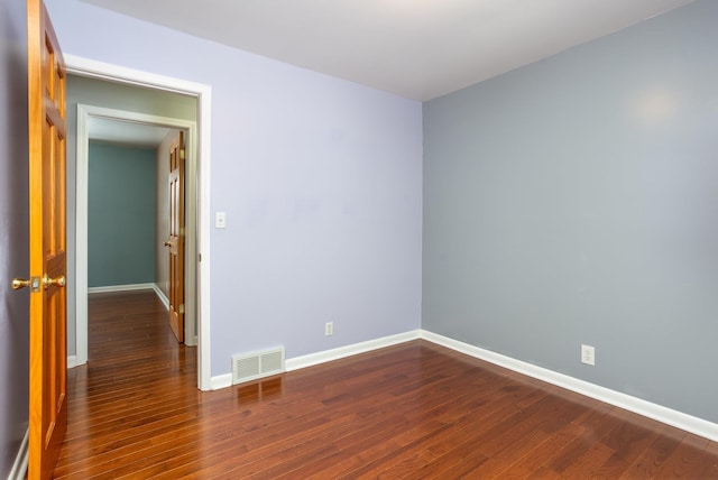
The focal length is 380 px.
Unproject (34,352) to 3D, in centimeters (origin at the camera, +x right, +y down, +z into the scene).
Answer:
(-119, 41, 140)

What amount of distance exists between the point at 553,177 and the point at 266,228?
7.34 ft

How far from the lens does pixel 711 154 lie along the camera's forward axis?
214 cm

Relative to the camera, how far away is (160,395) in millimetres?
2637

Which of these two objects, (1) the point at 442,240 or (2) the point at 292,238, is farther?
(1) the point at 442,240

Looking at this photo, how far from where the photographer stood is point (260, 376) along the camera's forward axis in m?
2.94

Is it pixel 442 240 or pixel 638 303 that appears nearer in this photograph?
pixel 638 303

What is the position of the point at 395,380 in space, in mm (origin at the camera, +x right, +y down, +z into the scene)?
(280, 1082, 2918)

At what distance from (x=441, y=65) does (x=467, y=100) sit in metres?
0.58

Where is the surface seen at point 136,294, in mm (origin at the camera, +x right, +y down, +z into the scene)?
(-3692, 902, 6293)

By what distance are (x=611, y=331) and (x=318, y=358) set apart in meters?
2.22

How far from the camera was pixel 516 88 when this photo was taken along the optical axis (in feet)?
10.2

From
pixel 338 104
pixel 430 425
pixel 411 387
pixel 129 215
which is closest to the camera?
pixel 430 425

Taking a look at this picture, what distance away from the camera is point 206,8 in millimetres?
2260

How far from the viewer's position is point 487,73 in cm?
319

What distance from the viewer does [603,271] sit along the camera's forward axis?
2.61 meters

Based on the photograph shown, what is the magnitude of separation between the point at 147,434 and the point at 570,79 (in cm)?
359

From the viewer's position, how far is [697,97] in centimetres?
220

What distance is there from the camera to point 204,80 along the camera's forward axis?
268cm

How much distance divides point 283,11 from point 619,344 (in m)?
3.03

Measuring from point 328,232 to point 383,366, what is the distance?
123 centimetres

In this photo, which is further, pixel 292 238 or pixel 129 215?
pixel 129 215

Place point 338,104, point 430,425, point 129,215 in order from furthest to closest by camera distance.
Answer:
1. point 129,215
2. point 338,104
3. point 430,425
